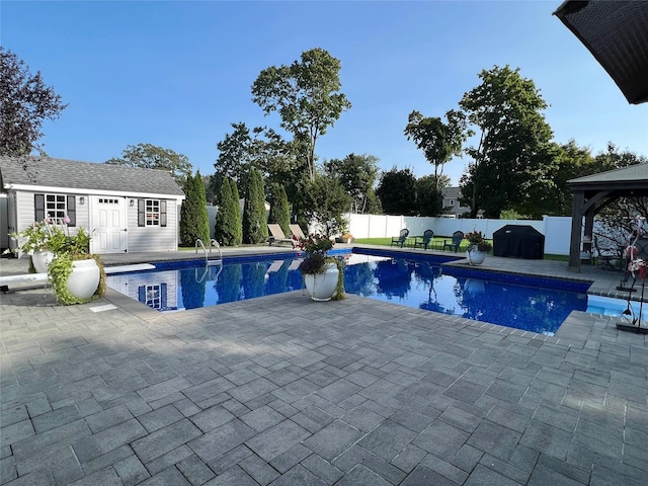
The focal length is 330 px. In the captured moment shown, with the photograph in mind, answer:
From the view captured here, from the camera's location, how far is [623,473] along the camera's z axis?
75.2 inches

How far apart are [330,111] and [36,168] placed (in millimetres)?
16696

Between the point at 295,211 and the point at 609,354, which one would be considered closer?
the point at 609,354

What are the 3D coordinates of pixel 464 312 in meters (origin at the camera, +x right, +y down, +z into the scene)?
(2.88, 1.43, 6.88)

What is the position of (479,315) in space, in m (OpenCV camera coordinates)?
(3.11, 1.45, 6.70)

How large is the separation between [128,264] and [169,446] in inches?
366

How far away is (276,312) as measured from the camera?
5117 millimetres

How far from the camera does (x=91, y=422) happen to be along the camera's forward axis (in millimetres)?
2289

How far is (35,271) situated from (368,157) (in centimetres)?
3031

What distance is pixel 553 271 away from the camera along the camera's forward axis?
986cm

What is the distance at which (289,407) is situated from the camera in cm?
253

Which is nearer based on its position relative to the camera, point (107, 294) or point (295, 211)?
point (107, 294)

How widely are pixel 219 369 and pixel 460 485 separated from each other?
86.8 inches

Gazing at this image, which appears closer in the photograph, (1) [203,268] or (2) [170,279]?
(2) [170,279]

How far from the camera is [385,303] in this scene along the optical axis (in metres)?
5.82

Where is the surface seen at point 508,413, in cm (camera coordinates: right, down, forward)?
(138, 128, 251)

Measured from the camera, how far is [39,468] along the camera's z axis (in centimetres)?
186

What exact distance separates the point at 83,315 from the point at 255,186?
1274 centimetres

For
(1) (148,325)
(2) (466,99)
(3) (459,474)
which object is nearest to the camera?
(3) (459,474)

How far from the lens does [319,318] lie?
4855 mm

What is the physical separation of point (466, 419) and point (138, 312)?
4523 mm

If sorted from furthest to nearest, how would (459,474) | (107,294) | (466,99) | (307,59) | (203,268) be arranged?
1. (466,99)
2. (307,59)
3. (203,268)
4. (107,294)
5. (459,474)

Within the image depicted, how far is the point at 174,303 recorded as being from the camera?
6859 mm
